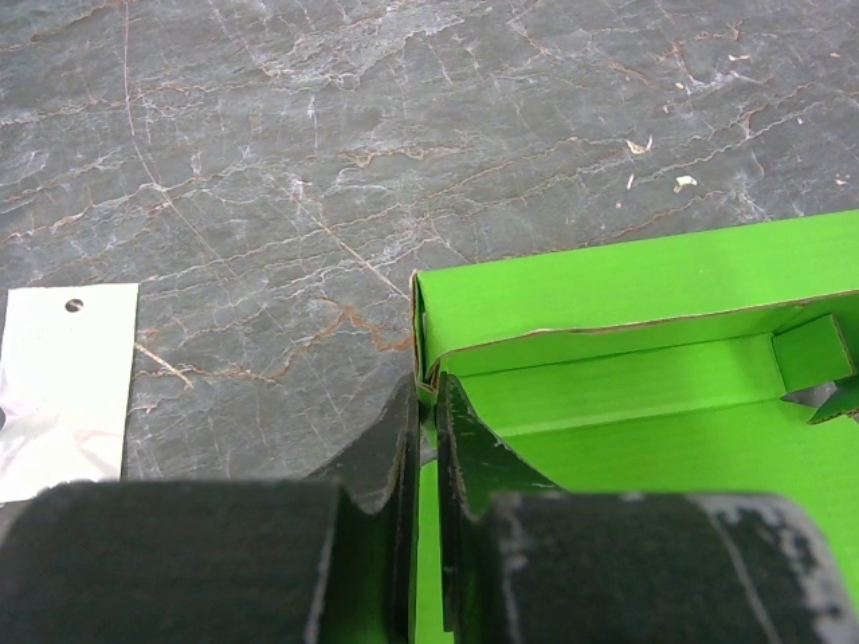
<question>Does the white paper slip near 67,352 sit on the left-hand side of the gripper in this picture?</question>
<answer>Yes.</answer>
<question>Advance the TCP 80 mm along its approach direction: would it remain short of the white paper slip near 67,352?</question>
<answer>No.</answer>
